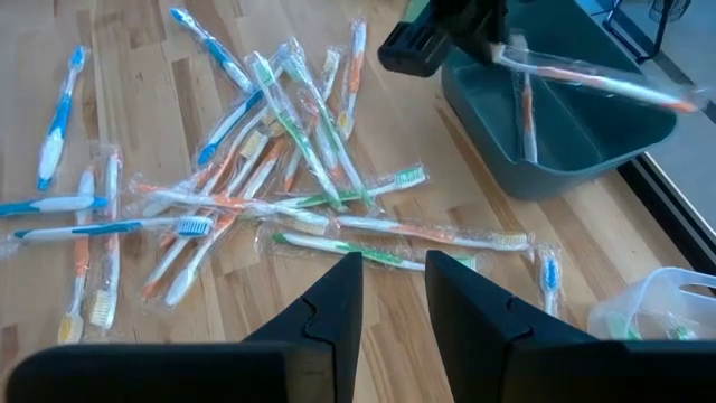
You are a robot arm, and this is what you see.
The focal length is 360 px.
1. Is the teal bin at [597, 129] sitting left or right of the fingertips? Tell me briefly.
right
2. Relative to the gripper, how far over to the left or right is the blue toothbrush at [50, 152]? Tell me briefly.
For the blue toothbrush at [50, 152]: 333 millimetres to the left.
3. How far forward until the jaws are level with the blue toothbrush at [50, 152]? Tell me briefly.
Close to 264 millimetres.
